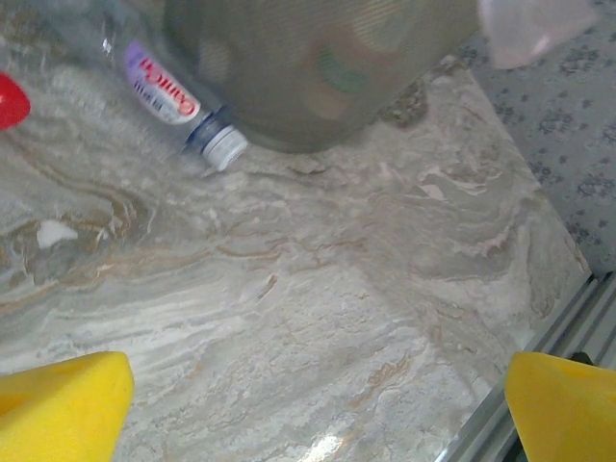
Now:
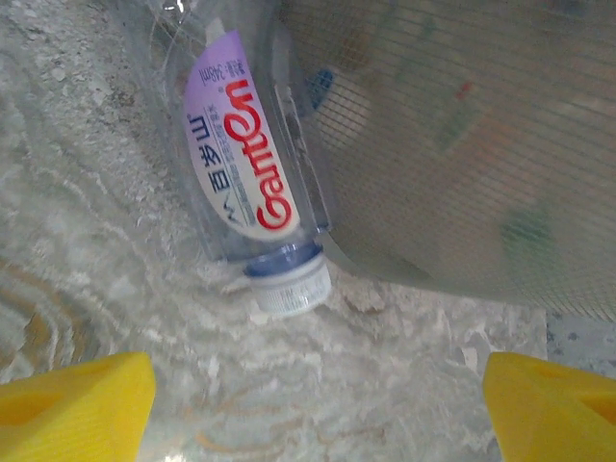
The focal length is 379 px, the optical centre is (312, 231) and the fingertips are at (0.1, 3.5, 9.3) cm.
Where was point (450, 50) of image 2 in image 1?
out of view
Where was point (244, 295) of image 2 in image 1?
[216, 176]
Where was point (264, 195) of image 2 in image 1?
[177, 102]
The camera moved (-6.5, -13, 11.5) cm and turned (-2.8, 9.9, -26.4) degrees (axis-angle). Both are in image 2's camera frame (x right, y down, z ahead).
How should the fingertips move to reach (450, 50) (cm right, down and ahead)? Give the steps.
Same point in image 1: out of view, so can't triangulate
Estimated depth ≈ 11.1 cm
Right of the camera = (x - centre x) * depth / focal length = (450 - 312) * 11.1 / 379 = 4.0 cm
Down from the camera = (y - centre y) * depth / focal length = (50 - 231) * 11.1 / 379 = -5.3 cm
Offset = (right, down, depth) - fingertips = (4.0, -5.3, 11.1) - (0.1, 3.5, 9.3) = (3.9, -8.8, 1.8) cm
Would closing now pinch that exact spot? no
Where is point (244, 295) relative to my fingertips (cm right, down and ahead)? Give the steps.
Same point in image 1: (216, 176)
Lens distortion: small
Corrected for the turn = (216, 176) rotated by (2.8, -9.9, 26.4) degrees = (185, 99)
Parallax in y = 99 - 295 = -196 px
Pixels from centre = 99 - 231 = -132 px
Depth = (focal length * move down - pixels from centre * move ahead) / parallax = (379 * (-13) - (-132) * 11.5) / (-196) = (-4927 - (-1518)) / (-196) = -3409 / (-196) = 17.4 cm
Right of the camera = (x - centre x) * depth / focal length = (244 - 312) * 17.4 / 379 = -3.1 cm
Down from the camera = (y - centre y) * depth / focal length = (295 - 231) * 17.4 / 379 = 2.9 cm
Offset = (right, down, depth) - fingertips = (-3.1, 2.9, 17.4) - (0.1, 3.5, 9.3) = (-3.2, -0.6, 8.1) cm
Would closing now pinch that exact spot? no
